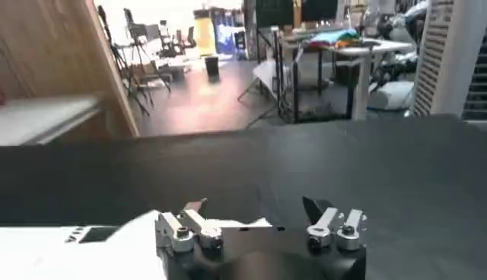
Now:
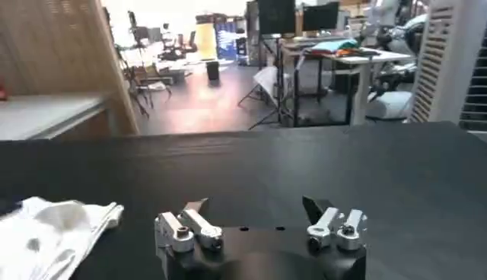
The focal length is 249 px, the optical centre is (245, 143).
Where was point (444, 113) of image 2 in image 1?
[446, 105]
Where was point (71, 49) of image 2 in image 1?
[66, 50]
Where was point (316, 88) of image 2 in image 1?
[316, 80]
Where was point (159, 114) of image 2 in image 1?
[159, 112]
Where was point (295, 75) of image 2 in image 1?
[294, 69]
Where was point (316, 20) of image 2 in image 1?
[315, 10]
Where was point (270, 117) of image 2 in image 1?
[270, 111]
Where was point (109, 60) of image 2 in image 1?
[103, 60]
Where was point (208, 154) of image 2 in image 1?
[203, 156]
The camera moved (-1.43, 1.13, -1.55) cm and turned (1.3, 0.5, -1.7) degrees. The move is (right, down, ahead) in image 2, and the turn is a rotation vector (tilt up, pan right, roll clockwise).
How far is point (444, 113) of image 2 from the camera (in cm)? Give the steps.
Match in image 1: (446, 105)
Lens distortion: small
Corrected for the turn = (446, 105) rotated by (-1.3, -0.5, 1.7) degrees = (443, 117)
Disparity in y = 117 - 113 = 4 px, too small to triangulate
Depth by eye: about 105.2 cm
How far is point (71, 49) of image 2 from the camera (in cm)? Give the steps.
Match in image 1: (66, 50)
Lens distortion: small
Corrected for the turn = (66, 50) rotated by (-1.3, -0.5, 1.7) degrees = (67, 51)
Disparity in x = 67 - 71 = -4 px, too small to triangulate
Depth by eye: about 125.6 cm
